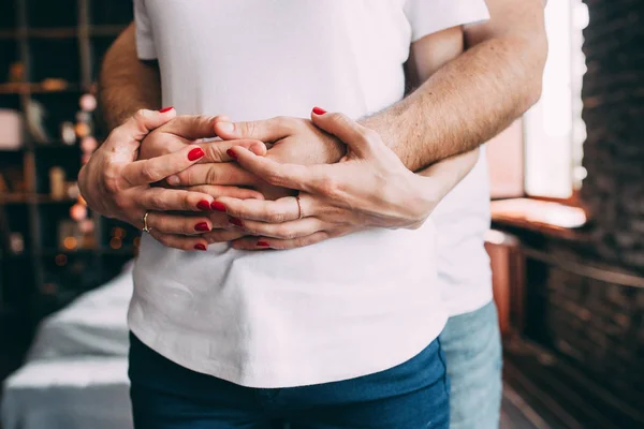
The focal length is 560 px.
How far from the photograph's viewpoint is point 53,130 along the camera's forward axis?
4.57 metres

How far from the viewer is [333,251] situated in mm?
634

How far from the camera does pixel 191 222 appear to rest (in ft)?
2.03

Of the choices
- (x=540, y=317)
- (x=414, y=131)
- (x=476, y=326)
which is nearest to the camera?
(x=414, y=131)

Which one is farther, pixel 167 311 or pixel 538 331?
pixel 538 331

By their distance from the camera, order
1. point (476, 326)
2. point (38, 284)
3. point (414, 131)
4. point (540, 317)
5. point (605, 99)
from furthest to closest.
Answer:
point (38, 284), point (540, 317), point (605, 99), point (476, 326), point (414, 131)

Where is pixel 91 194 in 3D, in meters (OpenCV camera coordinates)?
(-0.30, -0.03, 0.72)

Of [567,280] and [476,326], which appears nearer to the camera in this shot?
[476,326]

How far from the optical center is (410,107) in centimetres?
66

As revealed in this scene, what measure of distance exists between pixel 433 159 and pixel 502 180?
4.16 meters

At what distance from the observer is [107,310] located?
2.24 m

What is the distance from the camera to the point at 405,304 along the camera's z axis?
65cm

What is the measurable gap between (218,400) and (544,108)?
13.1 feet

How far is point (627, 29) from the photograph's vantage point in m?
2.61

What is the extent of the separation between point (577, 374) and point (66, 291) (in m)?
3.50

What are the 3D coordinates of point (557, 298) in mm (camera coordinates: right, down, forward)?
(1454, 520, 3428)

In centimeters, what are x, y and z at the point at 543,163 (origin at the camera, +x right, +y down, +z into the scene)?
(170, -39, 427)

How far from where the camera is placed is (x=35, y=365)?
2010mm

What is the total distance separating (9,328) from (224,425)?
4.45 metres

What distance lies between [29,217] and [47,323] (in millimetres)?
2812

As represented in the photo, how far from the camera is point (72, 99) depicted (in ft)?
14.8

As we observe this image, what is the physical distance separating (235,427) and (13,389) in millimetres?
1508

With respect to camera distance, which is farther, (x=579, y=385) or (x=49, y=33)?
(x=49, y=33)
